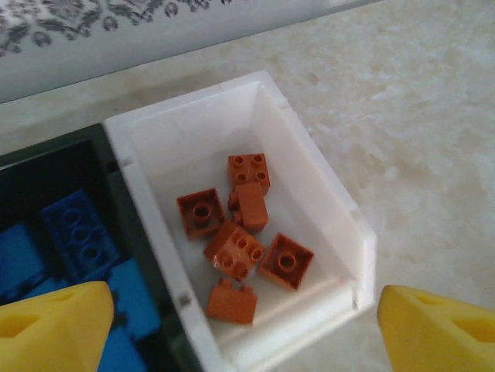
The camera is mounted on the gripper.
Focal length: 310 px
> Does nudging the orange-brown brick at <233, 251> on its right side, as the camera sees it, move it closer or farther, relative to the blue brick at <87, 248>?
closer
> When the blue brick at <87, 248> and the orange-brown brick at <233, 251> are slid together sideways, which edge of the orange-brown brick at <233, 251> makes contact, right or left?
left
